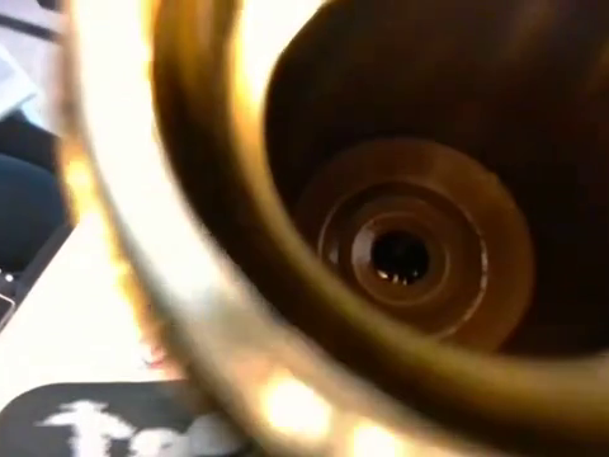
1. How far off is the surface at column 45, row 225 from whoever took this picture? A rough figure will do.
I'd estimate 76 cm.
2. please estimate depth for the surface at column 15, row 337
A rough figure will do.
The camera is 42 cm from the surface at column 15, row 337.
3. Checking: how far is the surface at column 9, row 372 from my camera right now? A rough figure will do.
Roughly 40 cm.
4. Who is nearer to the camera, the surface at column 9, row 71 or the surface at column 38, row 205?
The surface at column 9, row 71 is nearer the lens.
5. Checking: how far is the surface at column 14, row 205 from my camera right now? A rough figure will do.
It's about 76 cm away.
6. What distance separates the surface at column 66, row 243 from the camera? A rough figure will do.
47 cm.
7. Between the surface at column 38, row 205 and the surface at column 9, row 372, how far is it? A rough figure will do.
They're about 45 cm apart.
